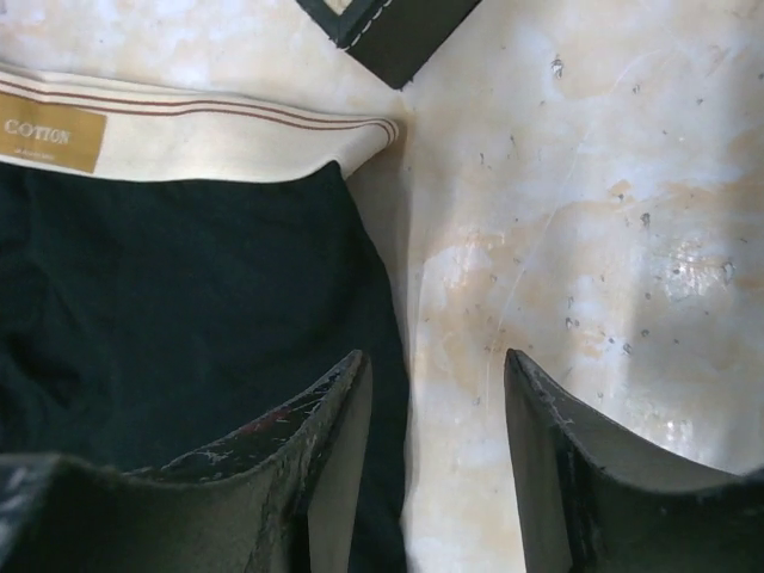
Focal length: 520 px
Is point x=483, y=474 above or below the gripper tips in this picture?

Below.

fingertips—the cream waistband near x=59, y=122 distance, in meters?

0.182 m.

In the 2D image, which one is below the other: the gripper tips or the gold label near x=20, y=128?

The gripper tips.

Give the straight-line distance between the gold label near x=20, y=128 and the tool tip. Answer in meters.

0.193 m.

